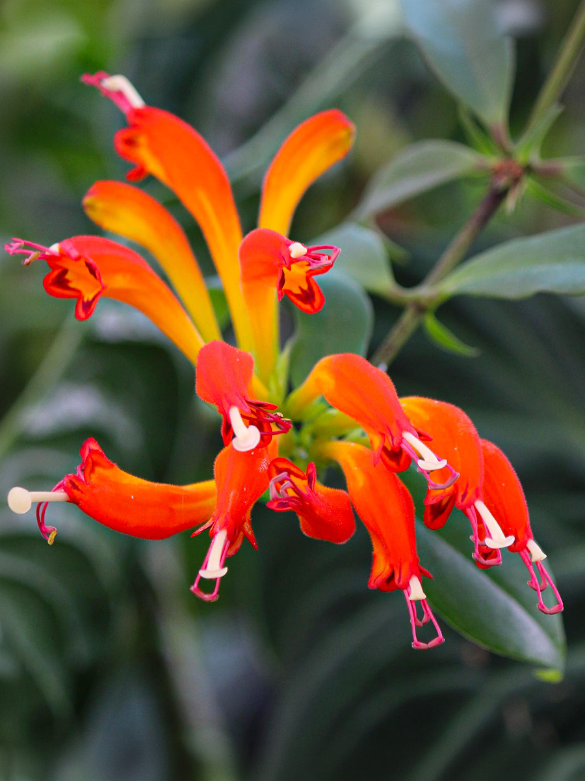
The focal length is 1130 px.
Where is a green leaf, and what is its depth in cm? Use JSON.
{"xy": [488, 598], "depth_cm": 31.0}
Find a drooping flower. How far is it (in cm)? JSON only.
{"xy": [121, 498], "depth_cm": 28.7}
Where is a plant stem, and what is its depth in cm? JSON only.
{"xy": [441, 273], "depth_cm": 35.8}
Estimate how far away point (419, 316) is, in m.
0.356
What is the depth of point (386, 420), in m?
0.286
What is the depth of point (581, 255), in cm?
31.9
